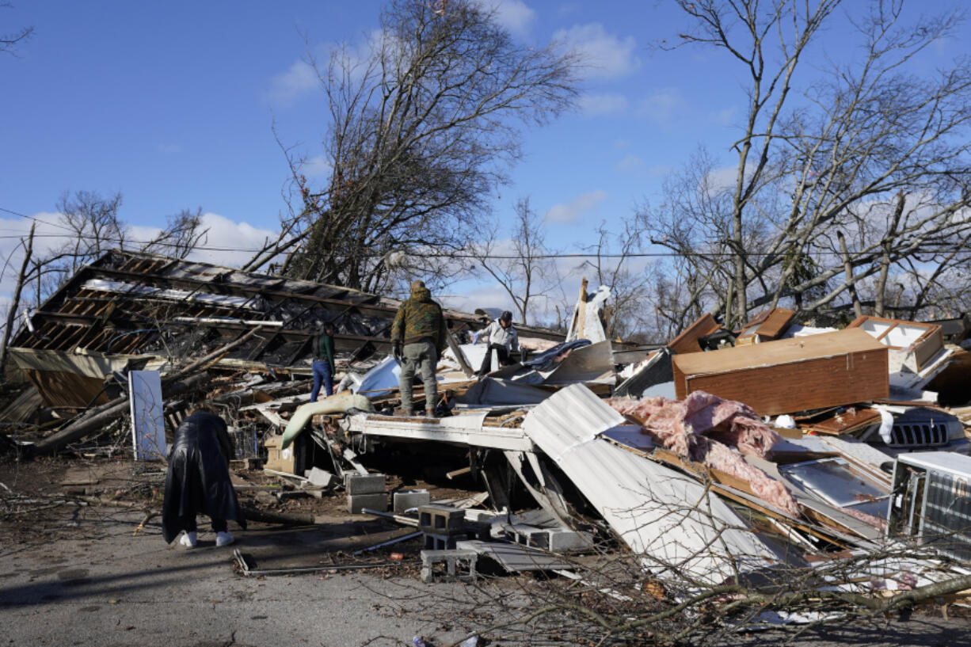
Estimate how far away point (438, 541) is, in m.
6.338
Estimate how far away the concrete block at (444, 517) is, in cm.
629.7
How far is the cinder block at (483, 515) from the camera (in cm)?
764.5
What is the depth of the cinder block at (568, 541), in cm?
624.6
